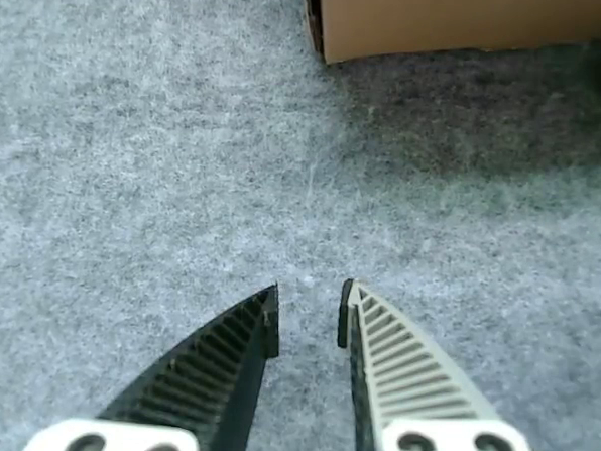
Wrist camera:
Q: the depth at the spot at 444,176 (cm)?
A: 13.4
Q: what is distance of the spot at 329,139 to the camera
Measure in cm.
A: 13.7
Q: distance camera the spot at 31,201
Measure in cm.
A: 13.9
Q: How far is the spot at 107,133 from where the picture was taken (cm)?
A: 14.0
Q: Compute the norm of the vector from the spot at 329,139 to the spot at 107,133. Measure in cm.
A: 6.8
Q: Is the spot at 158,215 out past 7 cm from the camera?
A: yes
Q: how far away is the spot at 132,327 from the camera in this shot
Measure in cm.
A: 13.5
